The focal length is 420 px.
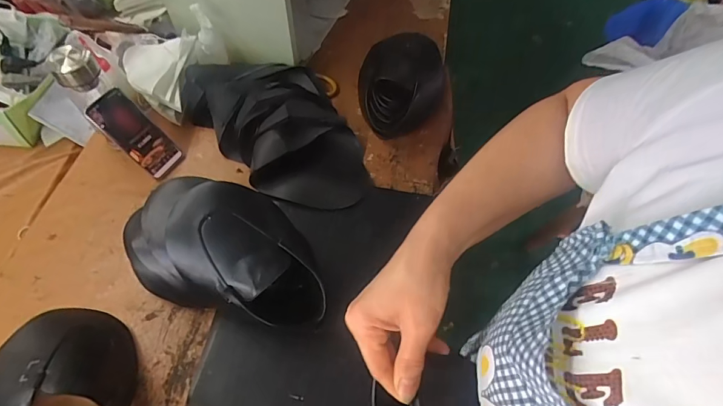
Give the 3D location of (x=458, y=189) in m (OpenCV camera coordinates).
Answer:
(0.083, -0.012, 0.359)

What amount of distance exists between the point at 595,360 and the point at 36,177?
959 millimetres

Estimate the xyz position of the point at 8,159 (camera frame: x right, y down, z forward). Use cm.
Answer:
(-67.9, -8.4, 83.8)

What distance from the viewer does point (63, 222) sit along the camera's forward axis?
0.739 metres

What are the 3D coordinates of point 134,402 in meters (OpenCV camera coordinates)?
(-0.314, 0.277, 0.593)

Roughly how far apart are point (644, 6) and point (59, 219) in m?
2.251

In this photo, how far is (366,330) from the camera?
31.9 centimetres

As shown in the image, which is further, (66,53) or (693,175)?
(66,53)

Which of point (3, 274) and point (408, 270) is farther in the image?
point (3, 274)

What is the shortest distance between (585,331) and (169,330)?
60.7 cm

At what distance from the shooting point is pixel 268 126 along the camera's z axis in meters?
0.770

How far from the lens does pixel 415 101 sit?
802 millimetres

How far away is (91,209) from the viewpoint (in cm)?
74.9

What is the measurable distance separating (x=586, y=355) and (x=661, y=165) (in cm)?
12.4

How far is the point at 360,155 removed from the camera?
824 mm

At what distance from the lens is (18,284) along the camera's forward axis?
689 mm

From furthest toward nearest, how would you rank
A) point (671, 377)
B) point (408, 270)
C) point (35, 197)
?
point (35, 197) → point (408, 270) → point (671, 377)

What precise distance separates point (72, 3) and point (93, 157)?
49.2 centimetres

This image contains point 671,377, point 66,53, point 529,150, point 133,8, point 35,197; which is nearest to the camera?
point 671,377

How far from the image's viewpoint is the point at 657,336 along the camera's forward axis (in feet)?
0.627

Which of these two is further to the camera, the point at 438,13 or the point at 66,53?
the point at 438,13

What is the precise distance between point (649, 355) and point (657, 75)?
0.193 m

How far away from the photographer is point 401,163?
2.681ft
